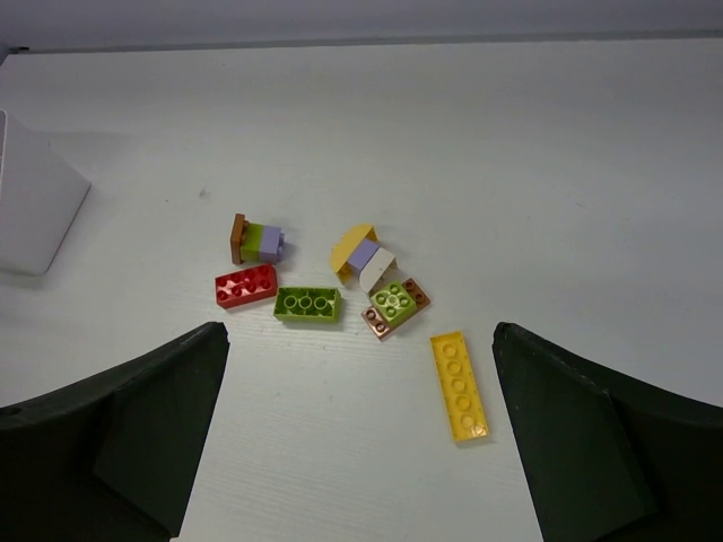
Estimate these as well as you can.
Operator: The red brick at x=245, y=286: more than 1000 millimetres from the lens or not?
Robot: no
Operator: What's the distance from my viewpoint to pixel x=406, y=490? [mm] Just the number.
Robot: 380
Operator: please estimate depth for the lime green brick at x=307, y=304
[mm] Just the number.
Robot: 457
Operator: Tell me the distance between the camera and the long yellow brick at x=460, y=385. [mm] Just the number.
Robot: 399
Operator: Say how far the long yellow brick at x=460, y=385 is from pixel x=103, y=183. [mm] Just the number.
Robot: 528
